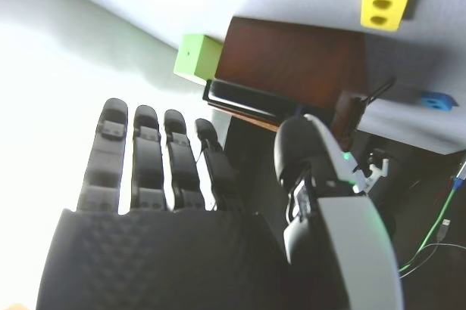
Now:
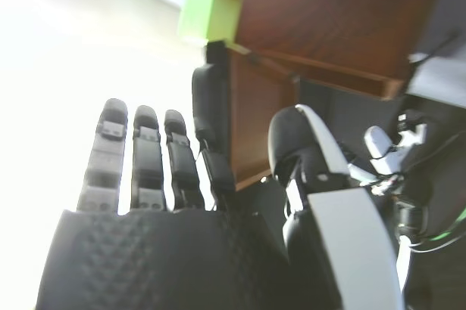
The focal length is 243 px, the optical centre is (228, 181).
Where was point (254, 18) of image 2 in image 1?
[231, 60]
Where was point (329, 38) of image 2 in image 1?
[283, 76]
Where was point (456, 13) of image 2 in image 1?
[380, 65]
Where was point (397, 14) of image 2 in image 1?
[329, 62]
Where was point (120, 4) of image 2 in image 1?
[127, 42]
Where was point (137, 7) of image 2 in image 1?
[141, 46]
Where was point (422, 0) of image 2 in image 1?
[346, 54]
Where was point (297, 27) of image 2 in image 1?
[261, 68]
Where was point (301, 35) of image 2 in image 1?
[263, 74]
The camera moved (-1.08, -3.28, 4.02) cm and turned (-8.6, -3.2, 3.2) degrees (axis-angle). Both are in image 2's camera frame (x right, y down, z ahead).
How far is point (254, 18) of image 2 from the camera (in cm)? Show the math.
Same point in image 1: (231, 60)
Lens distortion: too large to triangulate
Depth by eye: about 16.2 cm
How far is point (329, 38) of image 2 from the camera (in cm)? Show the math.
Same point in image 1: (283, 76)
Lens distortion: too large to triangulate
Depth by eye: about 14.7 cm
